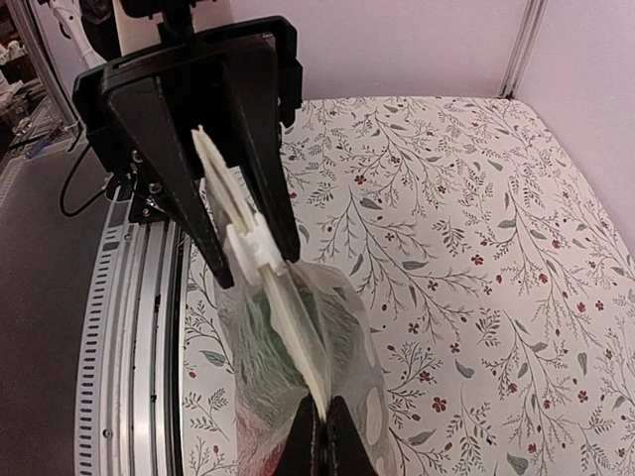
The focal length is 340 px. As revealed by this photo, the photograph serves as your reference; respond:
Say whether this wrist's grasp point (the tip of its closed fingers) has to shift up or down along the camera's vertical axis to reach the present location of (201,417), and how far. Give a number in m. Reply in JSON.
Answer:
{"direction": "down", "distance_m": 0.140}

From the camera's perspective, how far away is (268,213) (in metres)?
0.111

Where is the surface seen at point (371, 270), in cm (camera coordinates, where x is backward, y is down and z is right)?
(-41.2, 4.2, 6.4)

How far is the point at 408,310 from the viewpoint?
380mm

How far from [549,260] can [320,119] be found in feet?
1.475

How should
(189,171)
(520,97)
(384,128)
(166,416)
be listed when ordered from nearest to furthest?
(189,171) → (166,416) → (384,128) → (520,97)

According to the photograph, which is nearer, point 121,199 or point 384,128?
point 121,199

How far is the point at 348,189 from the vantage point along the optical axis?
19.25 inches

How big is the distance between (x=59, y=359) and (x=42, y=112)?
31.07 inches

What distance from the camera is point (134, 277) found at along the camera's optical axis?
40.6cm

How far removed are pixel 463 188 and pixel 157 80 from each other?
47.7cm

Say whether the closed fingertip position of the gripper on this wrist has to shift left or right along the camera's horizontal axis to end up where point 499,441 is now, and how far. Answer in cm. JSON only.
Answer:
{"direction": "right", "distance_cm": 19.3}

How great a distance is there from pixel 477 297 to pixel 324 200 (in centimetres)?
24.5

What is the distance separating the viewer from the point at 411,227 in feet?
1.472

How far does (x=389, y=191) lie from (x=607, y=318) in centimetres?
38.5

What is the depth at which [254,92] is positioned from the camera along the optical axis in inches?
4.48

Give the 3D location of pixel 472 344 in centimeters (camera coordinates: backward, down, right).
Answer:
(-35.2, 12.6, 17.8)

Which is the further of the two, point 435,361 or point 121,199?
point 121,199

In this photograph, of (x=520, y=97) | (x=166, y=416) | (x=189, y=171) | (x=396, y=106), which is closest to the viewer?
(x=189, y=171)

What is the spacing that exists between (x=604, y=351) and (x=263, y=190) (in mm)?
490

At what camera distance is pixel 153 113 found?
104 mm

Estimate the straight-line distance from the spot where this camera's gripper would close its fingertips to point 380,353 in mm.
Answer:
277

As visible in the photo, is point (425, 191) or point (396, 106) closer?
point (425, 191)

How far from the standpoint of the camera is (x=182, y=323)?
372mm

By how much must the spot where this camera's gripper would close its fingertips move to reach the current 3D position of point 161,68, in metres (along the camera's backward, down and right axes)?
(-0.016, -0.117, -0.062)

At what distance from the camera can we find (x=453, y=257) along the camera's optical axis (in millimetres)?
420

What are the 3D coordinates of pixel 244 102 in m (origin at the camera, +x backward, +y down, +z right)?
(-0.112, -0.048, -0.027)
